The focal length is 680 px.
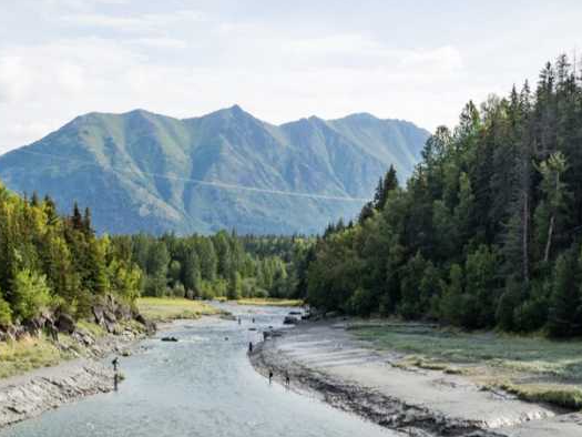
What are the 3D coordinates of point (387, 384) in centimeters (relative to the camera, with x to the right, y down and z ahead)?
(729, 1305, 5425)

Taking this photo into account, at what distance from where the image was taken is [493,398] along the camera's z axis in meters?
47.5

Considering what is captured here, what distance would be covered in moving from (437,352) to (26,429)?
43743mm

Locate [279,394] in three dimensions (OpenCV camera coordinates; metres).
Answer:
(-1.06, 14.42, 55.28)

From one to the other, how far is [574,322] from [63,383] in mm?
55967

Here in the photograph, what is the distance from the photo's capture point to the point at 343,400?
51783 millimetres

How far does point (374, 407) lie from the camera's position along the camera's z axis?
48411 millimetres

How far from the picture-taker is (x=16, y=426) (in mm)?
42566

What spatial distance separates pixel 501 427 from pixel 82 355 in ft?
167

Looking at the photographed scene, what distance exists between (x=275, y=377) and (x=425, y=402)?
19.8 meters

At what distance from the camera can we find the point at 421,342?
81212 millimetres

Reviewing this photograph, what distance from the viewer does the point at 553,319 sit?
8001 centimetres

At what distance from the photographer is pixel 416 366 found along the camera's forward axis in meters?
62.4

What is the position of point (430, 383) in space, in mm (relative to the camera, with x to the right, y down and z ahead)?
(10489, 12800, 54054)

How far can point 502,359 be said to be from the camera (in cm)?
6399

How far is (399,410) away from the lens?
153 ft
